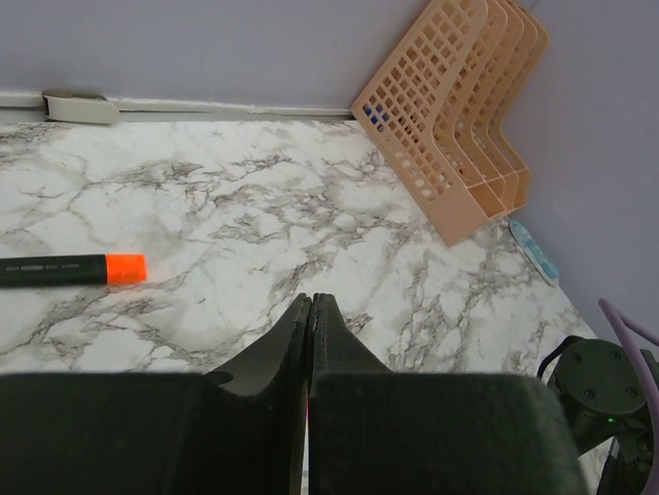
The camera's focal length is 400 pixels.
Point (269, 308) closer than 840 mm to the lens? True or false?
true
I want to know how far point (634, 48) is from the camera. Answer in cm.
72.0 cm
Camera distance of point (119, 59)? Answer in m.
0.431 m
